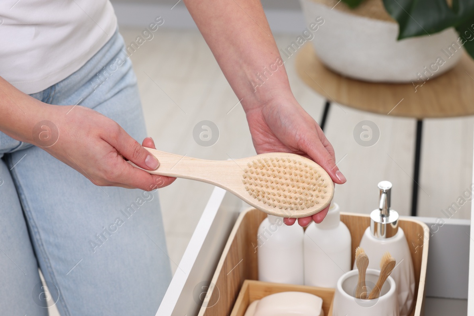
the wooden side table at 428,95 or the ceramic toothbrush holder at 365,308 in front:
The ceramic toothbrush holder.
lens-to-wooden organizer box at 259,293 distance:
1101 mm.
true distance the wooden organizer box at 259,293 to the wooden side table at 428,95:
651 mm.
